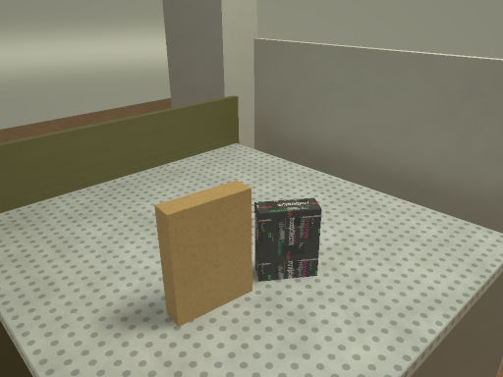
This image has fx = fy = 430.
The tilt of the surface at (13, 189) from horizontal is 90 degrees.
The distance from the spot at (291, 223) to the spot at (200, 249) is 0.160 metres.
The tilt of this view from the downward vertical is 66 degrees.
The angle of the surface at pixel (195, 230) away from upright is 0 degrees.
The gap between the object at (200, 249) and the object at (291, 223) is 0.023 metres.
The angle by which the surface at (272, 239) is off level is 90 degrees.
